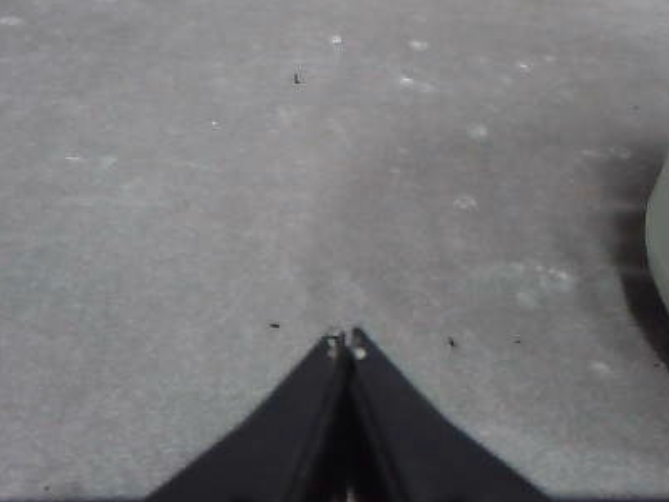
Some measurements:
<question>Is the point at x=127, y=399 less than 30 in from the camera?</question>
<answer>Yes</answer>
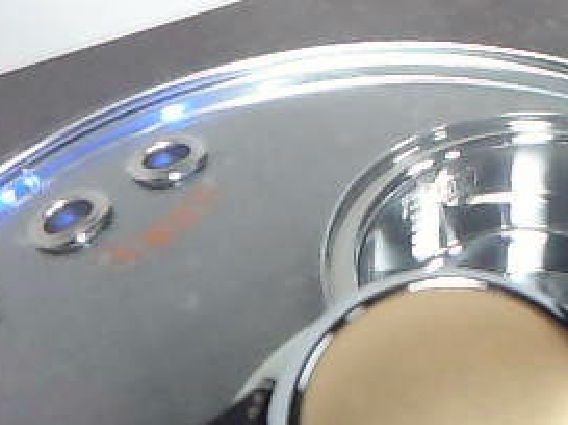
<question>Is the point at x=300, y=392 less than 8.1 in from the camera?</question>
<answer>Yes</answer>
